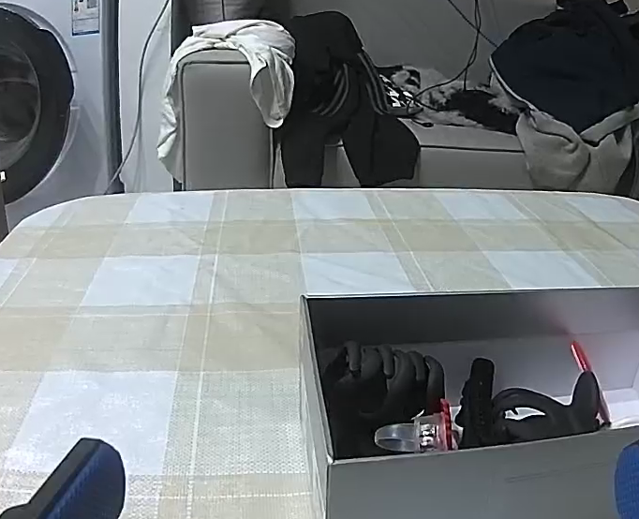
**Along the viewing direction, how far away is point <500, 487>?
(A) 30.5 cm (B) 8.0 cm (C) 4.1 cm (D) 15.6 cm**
(D)

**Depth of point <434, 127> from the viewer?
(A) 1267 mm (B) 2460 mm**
(A)

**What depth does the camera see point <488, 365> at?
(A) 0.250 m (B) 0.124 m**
(A)

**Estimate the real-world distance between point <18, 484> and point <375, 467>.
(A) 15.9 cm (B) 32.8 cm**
(A)

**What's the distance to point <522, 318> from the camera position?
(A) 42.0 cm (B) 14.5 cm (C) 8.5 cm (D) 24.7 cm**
(D)

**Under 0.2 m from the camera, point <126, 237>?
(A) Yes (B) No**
(B)

